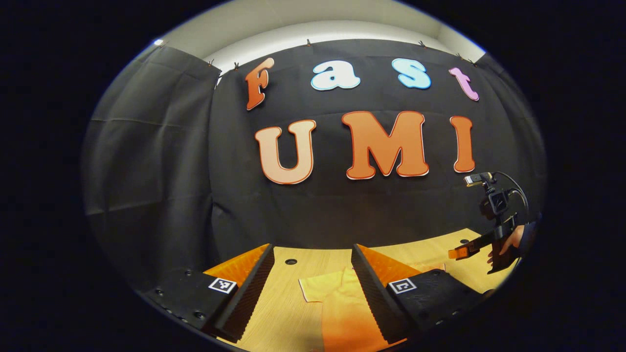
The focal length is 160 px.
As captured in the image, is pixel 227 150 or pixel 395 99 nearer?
pixel 395 99

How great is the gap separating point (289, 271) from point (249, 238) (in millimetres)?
357

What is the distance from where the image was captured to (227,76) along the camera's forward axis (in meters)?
0.73

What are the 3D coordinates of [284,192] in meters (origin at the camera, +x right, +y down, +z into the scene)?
(-0.137, 0.068, 0.751)

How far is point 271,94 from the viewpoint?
724 millimetres

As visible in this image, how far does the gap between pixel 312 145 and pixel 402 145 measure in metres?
0.40

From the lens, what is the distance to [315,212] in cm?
72.1

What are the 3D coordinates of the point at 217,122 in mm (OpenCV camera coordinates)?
(-546, -371, 718)

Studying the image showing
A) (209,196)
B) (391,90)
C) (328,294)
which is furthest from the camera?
(209,196)

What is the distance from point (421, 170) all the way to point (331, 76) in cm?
65.5

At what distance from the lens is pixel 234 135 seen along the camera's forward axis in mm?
751

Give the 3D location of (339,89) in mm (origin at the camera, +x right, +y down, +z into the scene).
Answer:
(122, -482, 609)

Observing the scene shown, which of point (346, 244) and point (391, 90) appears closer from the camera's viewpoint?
point (391, 90)

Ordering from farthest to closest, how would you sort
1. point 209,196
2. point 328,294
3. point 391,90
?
point 209,196, point 391,90, point 328,294

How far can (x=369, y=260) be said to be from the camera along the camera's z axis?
11.3cm

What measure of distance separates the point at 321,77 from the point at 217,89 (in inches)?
27.31

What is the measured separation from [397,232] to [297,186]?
556 millimetres

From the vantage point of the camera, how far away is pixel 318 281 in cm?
45.1

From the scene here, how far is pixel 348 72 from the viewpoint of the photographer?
0.58m

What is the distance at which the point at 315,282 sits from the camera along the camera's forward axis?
0.45 meters

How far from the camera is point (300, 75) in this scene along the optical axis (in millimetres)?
659

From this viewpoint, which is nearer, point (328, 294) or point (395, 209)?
point (328, 294)

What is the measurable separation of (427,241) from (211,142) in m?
1.30
